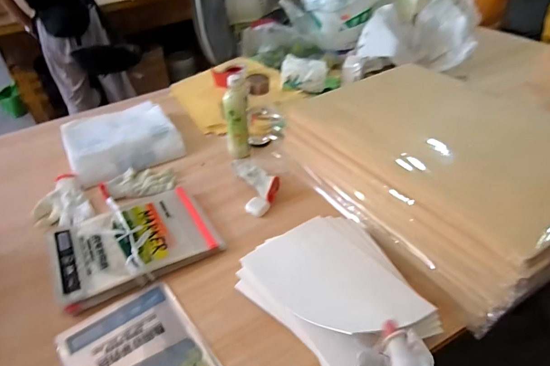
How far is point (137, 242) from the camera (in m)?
0.755
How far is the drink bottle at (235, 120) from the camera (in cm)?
92.4
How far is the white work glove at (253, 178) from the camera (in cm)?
88.0
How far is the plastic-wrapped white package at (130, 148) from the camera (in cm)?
104.6
